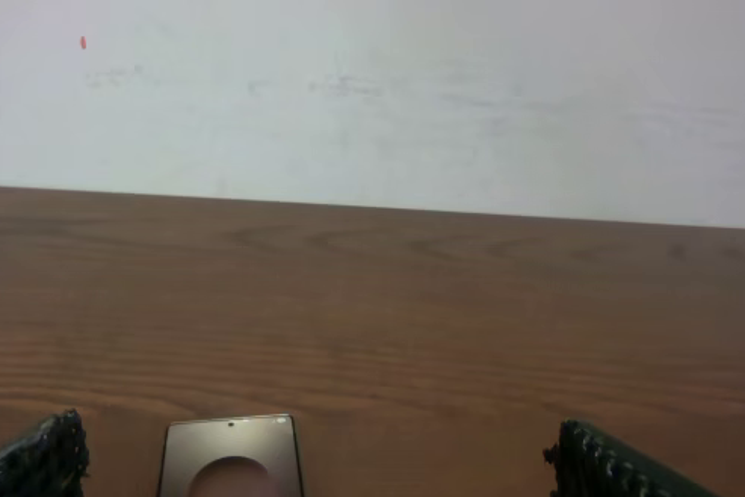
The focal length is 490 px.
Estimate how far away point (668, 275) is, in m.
0.549
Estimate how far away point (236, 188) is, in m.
0.606
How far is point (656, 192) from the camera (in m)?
0.674
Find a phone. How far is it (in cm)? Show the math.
Location: (231, 490)
Opposite edges: (160, 478), (301, 478)
Apparent size = 301 - 160 = 141 px
True size: about 7.8 cm
Distance = focal length * true size / apparent size = 490 * 7.8 / 141 = 27.1 cm
